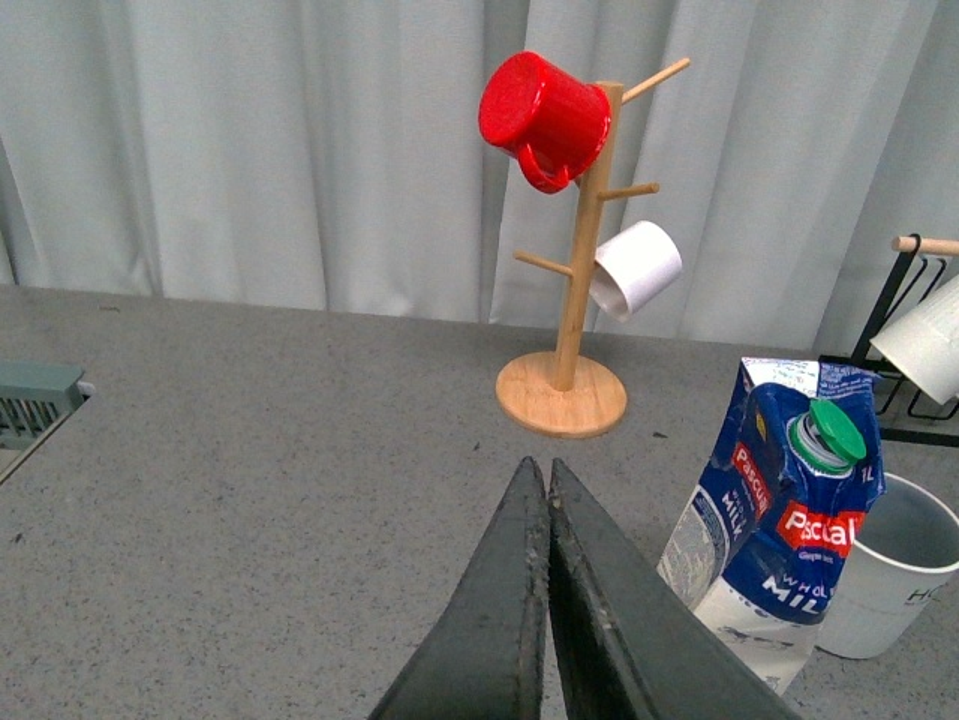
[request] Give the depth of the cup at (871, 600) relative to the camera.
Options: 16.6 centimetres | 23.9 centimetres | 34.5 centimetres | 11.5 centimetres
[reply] 34.5 centimetres
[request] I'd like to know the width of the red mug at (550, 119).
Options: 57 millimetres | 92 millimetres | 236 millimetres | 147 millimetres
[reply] 92 millimetres
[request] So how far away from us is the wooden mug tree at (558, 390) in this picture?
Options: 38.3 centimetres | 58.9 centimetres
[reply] 58.9 centimetres
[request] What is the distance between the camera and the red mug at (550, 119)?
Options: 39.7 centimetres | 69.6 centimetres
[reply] 39.7 centimetres
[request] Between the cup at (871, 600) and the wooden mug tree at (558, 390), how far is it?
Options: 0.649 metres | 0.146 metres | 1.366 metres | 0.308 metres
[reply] 0.308 metres
